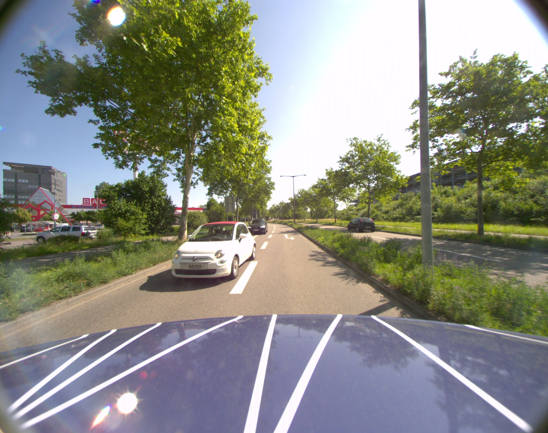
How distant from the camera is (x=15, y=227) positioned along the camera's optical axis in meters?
9.20

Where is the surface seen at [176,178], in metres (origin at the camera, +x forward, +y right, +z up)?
(14.88, -7.63, 3.12)

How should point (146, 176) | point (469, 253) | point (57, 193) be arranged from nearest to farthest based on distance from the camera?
point (469, 253) < point (146, 176) < point (57, 193)

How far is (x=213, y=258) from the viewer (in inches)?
183

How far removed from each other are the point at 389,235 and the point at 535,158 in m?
8.68

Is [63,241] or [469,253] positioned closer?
[469,253]

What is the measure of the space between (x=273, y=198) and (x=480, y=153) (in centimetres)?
3080

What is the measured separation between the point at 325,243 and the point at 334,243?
2.13ft

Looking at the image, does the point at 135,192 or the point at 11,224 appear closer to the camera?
the point at 11,224

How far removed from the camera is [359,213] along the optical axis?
56.6m

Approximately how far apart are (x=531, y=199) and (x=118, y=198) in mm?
40400

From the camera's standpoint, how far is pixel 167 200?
67.4ft

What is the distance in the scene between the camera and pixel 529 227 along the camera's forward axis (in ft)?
55.1

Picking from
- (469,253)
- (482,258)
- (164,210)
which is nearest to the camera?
(482,258)

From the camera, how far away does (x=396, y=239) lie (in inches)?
531

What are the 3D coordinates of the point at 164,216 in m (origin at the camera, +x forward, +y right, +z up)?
(19.31, -11.06, 0.20)

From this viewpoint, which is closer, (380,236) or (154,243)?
(154,243)

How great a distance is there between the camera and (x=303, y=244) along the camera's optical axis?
465 inches

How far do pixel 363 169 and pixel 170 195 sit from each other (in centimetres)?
2602

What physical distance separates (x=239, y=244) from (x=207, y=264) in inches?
47.1

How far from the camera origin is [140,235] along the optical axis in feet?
63.9

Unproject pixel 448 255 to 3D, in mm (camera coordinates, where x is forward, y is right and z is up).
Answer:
(7852, 7067, -1504)

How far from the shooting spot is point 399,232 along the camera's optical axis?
656 inches
